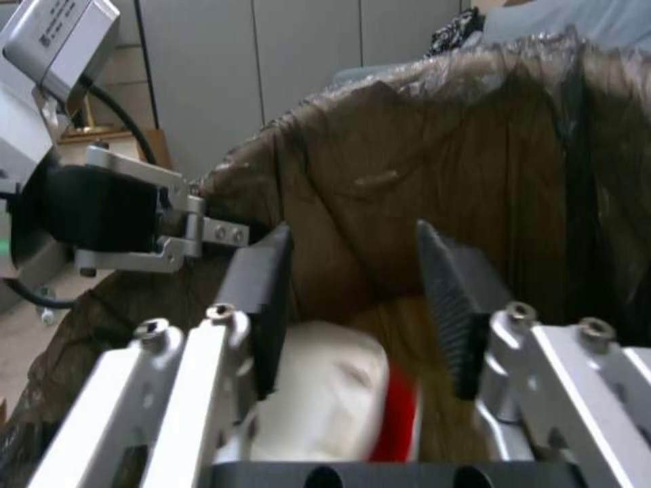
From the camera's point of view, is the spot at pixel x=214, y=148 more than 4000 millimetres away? Nope.
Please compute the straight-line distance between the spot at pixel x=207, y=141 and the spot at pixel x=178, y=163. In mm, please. About 188 millimetres, straight-line.
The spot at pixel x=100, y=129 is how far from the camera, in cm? Somewhere near 153.5 centimetres.
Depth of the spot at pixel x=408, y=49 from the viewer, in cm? The camera is 179.1 centimetres from the spot at pixel x=408, y=49.
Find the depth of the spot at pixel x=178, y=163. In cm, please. 180.9 centimetres.
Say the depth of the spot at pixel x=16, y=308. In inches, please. Depth: 47.3 inches.
